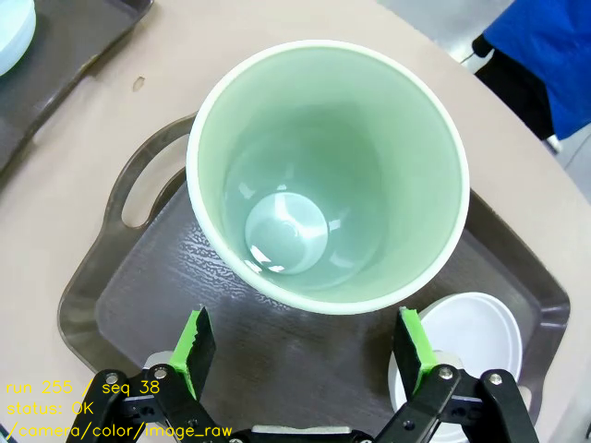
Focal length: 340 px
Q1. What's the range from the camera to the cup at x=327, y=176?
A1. 19.2 centimeters.

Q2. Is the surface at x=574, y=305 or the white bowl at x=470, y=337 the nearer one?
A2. The white bowl at x=470, y=337.

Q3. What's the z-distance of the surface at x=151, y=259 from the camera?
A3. 23.5 centimeters.

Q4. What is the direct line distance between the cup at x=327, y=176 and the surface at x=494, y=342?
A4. 19.0 centimeters.

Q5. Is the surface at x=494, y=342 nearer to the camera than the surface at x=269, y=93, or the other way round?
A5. The surface at x=269, y=93.

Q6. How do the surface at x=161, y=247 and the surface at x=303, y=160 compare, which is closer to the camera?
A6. The surface at x=303, y=160.

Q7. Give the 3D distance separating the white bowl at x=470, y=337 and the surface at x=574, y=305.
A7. 18.3 centimeters.

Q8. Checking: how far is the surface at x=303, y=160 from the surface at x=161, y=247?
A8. 12.9 centimeters.

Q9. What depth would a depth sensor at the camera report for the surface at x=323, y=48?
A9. 10.1 centimeters.

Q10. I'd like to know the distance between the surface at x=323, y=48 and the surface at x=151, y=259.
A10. 19.7 centimeters.

